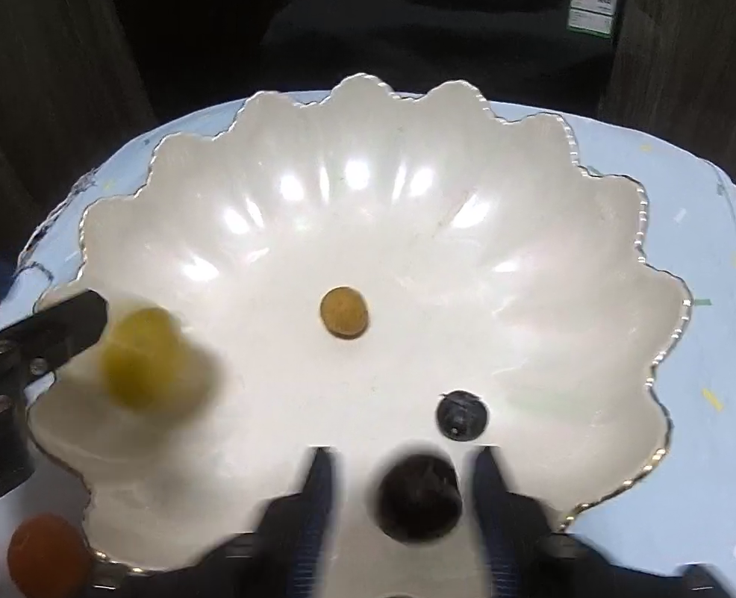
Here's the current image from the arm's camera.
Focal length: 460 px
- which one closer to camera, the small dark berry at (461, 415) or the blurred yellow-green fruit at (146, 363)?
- The blurred yellow-green fruit is the nearer one.
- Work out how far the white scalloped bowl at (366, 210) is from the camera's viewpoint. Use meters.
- Close to 0.269 meters.
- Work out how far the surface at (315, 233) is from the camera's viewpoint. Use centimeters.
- Roughly 26.6 centimeters.
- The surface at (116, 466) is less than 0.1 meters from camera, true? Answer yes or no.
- no
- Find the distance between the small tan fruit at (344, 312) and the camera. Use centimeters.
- 21.1 centimeters.
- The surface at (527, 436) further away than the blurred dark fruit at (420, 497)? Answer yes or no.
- yes
